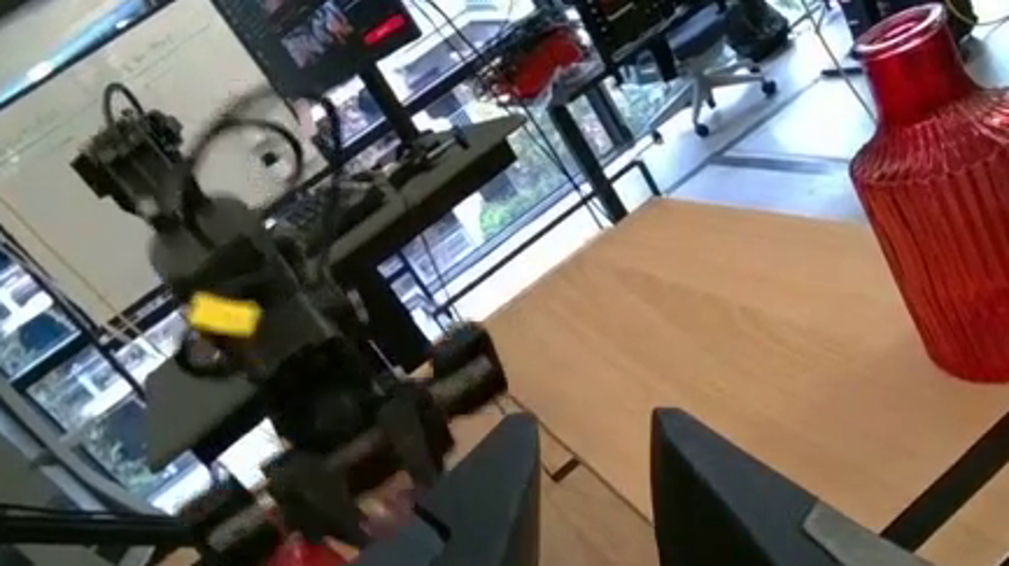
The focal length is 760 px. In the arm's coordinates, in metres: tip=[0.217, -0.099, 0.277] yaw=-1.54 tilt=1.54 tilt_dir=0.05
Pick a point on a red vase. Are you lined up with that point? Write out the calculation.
Red vase: pixel (956, 171)
Spot straight below the gripper: below the picture
Error right in the picture ≈ 0.111 m
Error up in the picture ≈ 0.137 m
Picture right, in the arm's axes = (cos(yaw), sin(yaw)) = (cos(-1.54), sin(-1.54)) = (0.031, -1.000)
Picture up, in the arm's axes = (-sin(yaw), cos(yaw)) = (1.000, 0.031)
Move = error right * picture right + error up * picture up = 0.111 * (0.031, -1.000) + 0.137 * (1.000, 0.031) = (0.140, -0.107) m
Target = tip + move = (0.217, -0.099) + (0.140, -0.107) = (0.357, -0.206) m
Distance to move = sqrt(0.140^2 + (-0.107)^2) = 0.176 m
Lined up (within 0.02 m)? 0.176 >= 0.02, so no
